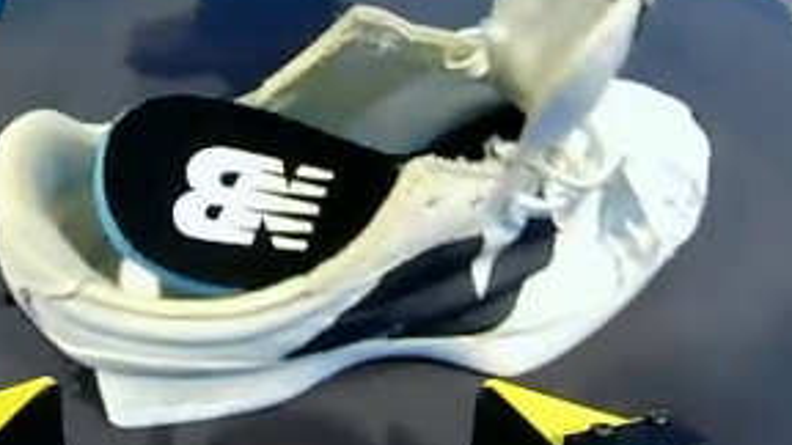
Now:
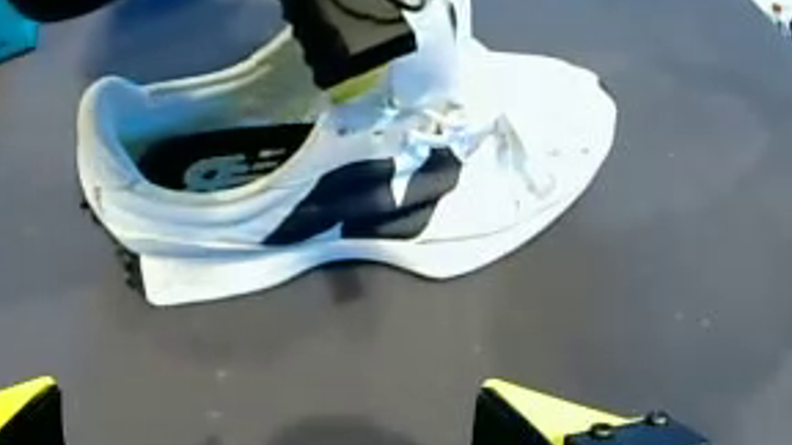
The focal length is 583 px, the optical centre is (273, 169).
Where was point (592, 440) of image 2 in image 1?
on the gripper
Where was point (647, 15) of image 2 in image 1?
[737, 78]
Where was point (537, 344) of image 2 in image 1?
out of view
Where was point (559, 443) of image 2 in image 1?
on the gripper
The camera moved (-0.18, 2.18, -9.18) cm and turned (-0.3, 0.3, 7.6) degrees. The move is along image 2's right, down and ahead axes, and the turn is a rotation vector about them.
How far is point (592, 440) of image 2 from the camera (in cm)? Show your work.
In image 1: it moves with the camera, so can't triangulate
Depth ≈ 6.1 cm
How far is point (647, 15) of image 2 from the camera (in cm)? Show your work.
In image 1: (737, 78)
Lens distortion: too large to triangulate
Depth ≈ 39.5 cm
